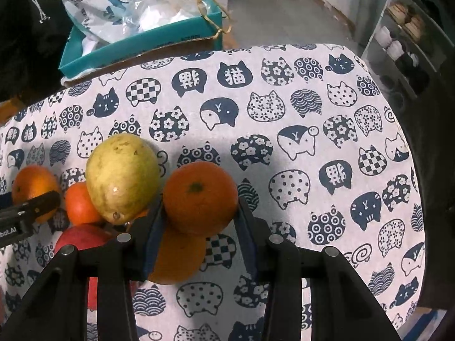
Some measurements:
In this image, the depth of the yellow fruit at (121, 167) is roughly 0.13 m.
The teal box at (193, 28) is at a depth of 0.31 m.
The smooth round orange fruit at (200, 193) is approximately 0.04 m in width.
Measured from the camera, the smooth round orange fruit at (200, 193) is 0.09 m away.
